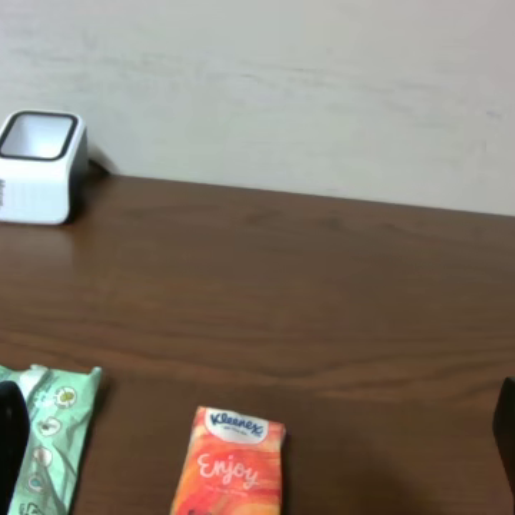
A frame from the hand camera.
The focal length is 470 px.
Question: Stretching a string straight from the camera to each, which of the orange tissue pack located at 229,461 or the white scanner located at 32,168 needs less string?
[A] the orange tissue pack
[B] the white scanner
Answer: A

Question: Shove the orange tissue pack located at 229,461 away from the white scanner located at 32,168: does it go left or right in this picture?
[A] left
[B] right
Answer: B

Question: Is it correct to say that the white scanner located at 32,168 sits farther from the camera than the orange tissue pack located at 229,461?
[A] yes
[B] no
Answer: A

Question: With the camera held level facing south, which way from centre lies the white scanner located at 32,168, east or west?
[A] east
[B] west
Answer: A

